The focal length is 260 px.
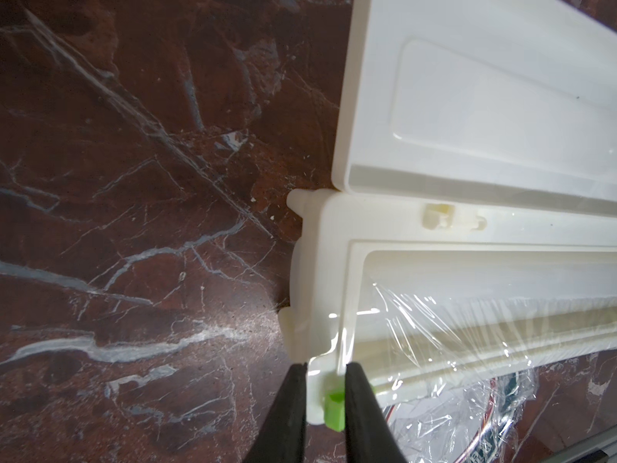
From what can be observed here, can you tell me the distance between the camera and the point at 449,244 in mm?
100

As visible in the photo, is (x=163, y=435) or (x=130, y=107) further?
(x=163, y=435)

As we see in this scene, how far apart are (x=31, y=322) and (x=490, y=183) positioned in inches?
8.81

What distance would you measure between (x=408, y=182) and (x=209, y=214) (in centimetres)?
11.2

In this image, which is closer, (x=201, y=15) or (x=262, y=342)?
(x=201, y=15)

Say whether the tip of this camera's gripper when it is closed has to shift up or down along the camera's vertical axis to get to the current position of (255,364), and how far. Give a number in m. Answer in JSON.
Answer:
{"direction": "down", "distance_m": 0.035}

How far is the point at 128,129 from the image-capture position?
0.444 ft

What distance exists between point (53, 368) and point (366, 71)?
0.202 meters

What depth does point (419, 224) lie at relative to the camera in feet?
0.315

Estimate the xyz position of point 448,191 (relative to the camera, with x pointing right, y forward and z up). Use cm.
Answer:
(5.5, 9.7, 1.5)

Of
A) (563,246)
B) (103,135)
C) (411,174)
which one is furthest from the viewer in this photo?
(103,135)

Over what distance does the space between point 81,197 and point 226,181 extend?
2.69 inches

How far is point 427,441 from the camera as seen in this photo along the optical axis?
0.249m

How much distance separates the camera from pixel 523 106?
0.093 m

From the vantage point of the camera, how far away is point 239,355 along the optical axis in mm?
176

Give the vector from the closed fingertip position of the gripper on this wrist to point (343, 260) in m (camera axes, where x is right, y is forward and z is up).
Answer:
(0.007, 0.000, 0.040)

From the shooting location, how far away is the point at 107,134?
13.3cm

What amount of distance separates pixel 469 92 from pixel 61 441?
258 millimetres

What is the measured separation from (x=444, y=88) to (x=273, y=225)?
11.3 cm

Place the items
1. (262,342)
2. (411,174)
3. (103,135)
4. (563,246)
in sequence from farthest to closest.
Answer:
(262,342)
(103,135)
(563,246)
(411,174)

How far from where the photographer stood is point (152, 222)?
146 millimetres

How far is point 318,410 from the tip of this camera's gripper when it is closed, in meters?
0.015

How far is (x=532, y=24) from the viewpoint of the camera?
0.266ft

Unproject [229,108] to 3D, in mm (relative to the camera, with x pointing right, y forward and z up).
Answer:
(-43, 146, 63)

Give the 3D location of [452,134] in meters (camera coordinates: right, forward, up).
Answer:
(0.052, 0.090, 0.033)

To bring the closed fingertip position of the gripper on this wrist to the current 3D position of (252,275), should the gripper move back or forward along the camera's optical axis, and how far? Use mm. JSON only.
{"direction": "forward", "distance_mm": 73}

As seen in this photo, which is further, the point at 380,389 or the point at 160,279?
the point at 160,279
